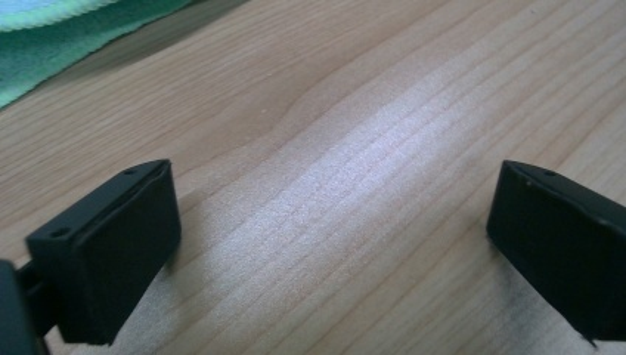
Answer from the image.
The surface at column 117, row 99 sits eleven centimetres from the camera.
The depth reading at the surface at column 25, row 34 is twelve centimetres.
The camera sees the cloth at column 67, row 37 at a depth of twelve centimetres.
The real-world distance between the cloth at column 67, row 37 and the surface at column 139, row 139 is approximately six centimetres.
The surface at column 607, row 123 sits eleven centimetres from the camera.
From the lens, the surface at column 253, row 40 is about twelve centimetres away.
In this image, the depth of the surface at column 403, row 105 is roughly eleven centimetres.
